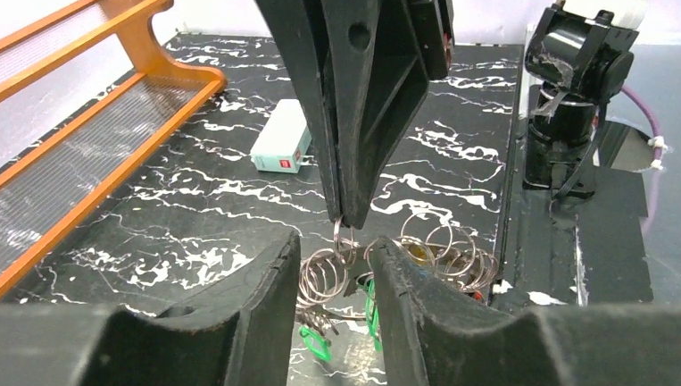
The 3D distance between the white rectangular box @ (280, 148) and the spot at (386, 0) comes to 0.338 m.
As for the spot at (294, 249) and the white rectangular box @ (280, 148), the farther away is the white rectangular box @ (280, 148).
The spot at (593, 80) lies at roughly 0.367 m from the camera.
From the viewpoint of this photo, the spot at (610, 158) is 0.432 m away.
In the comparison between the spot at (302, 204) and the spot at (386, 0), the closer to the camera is the spot at (386, 0).
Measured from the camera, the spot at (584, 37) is 0.349 m away.
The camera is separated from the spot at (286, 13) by 0.136 m.
